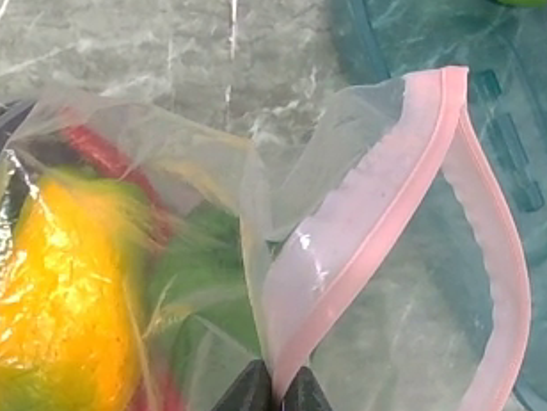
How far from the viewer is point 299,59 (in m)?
0.435

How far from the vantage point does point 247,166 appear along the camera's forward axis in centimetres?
40.1

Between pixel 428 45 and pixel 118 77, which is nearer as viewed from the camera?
pixel 118 77

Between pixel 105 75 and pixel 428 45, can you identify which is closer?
pixel 105 75

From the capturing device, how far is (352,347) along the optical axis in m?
0.433

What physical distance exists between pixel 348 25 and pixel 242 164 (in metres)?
0.118

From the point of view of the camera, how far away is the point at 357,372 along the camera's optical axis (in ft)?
1.421

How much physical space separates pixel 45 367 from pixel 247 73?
9.05 inches

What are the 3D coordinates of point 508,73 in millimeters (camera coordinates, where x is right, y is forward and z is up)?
(168, 500, 92)

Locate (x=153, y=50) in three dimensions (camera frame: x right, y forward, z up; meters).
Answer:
(-0.065, 0.399, 0.084)

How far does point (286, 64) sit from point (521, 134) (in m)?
0.186

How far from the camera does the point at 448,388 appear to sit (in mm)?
459

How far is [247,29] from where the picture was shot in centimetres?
42.3

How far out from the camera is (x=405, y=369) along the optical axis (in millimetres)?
448

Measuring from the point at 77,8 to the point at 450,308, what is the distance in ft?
0.960

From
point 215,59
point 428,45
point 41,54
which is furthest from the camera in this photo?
point 428,45

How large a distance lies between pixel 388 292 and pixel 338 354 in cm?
5.3

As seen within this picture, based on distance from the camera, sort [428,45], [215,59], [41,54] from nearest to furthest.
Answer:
[41,54]
[215,59]
[428,45]

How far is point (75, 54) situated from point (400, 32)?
0.207 metres

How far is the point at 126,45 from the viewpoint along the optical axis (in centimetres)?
39.4

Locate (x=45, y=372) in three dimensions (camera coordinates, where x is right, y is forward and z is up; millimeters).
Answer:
(-81, 246, -60)

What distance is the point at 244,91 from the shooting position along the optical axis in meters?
0.419
